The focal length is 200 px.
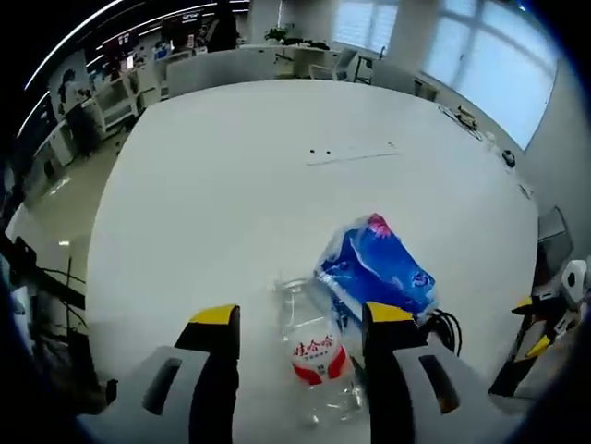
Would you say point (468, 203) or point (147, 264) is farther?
point (468, 203)

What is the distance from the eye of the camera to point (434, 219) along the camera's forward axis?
31.3 cm

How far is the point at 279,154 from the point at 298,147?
4.8 cm

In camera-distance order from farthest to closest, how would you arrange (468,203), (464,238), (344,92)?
(344,92), (468,203), (464,238)

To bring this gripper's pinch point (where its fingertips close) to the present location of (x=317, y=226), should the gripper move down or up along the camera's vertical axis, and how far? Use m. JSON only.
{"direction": "up", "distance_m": 0.042}

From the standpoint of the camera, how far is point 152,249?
0.716 feet

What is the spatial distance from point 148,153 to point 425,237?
607mm

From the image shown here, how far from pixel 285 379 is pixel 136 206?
35.0 centimetres

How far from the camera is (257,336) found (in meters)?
0.182

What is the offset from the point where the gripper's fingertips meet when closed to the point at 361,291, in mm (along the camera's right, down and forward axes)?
(67, 27, 68)

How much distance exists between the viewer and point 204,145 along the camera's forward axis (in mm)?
360

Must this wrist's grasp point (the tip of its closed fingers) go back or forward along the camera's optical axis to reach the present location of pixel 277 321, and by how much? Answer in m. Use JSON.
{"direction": "forward", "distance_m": 0.070}

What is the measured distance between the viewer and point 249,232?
256 millimetres

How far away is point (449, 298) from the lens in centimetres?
22.2

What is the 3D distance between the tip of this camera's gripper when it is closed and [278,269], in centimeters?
11.0

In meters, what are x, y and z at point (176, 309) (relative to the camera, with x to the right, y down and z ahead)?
(-0.149, 0.107, 0.181)

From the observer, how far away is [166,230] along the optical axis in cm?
23.9

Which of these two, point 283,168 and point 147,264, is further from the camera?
point 283,168

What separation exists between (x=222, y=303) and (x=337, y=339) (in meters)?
0.134

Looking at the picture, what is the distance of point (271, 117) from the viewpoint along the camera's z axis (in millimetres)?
450

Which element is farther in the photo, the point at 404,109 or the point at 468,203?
the point at 404,109

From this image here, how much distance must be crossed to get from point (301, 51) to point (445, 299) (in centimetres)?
378.7

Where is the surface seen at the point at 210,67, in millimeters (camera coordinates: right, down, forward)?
(-405, -674, 600)

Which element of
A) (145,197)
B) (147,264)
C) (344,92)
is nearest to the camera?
(147,264)

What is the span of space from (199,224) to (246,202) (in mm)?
78

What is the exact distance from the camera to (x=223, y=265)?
0.736 feet

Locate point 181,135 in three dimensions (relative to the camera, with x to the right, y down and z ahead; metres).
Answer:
(-0.294, -0.207, 0.382)
